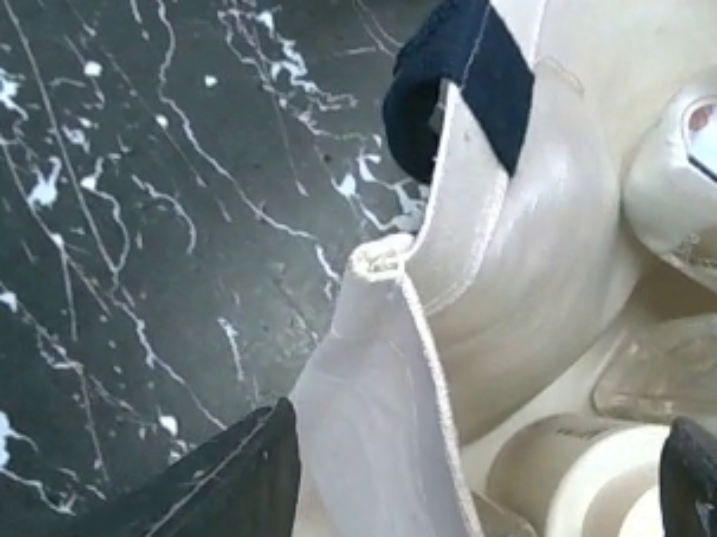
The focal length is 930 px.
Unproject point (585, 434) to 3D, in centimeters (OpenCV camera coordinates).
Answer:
(7.6, 5.5, 30.2)

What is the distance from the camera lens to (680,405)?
0.27m

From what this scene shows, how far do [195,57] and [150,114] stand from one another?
0.103 feet

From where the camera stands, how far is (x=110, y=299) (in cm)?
40.1

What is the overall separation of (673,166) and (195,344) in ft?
0.68

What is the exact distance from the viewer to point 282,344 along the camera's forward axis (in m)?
0.40

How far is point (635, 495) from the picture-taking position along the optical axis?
245mm

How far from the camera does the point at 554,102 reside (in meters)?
0.25

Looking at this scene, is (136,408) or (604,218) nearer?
(604,218)

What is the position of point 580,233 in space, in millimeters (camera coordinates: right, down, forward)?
(66, -11, 271)

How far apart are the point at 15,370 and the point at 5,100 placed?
0.370 feet

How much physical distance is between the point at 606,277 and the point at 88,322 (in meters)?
0.21

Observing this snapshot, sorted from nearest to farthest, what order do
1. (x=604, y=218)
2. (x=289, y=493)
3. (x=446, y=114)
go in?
(x=289, y=493) < (x=446, y=114) < (x=604, y=218)

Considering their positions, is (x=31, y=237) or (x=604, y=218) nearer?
(x=604, y=218)

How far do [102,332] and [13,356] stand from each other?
1.43 inches

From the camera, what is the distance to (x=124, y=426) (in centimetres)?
39.4

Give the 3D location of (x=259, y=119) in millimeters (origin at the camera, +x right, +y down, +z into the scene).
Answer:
(-41, -64, 412)

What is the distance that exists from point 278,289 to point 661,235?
0.544ft

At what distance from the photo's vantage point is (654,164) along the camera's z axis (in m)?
0.30

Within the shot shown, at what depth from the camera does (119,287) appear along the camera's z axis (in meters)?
0.40

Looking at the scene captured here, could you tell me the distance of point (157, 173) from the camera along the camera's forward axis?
0.41 metres

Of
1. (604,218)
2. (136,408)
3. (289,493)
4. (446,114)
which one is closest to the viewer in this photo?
(289,493)
